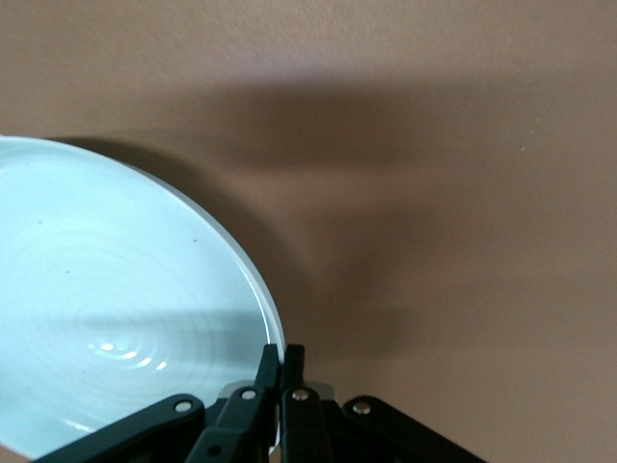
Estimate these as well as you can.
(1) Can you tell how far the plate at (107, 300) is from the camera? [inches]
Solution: 7 inches.
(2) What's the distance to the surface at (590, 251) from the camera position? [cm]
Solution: The camera is 15 centimeters from the surface at (590, 251).
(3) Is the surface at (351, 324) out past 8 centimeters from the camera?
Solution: Yes.
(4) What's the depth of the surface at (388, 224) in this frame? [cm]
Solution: Approximately 15 centimeters.
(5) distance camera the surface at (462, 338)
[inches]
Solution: About 7 inches.
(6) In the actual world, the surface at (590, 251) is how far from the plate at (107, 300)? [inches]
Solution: 8 inches
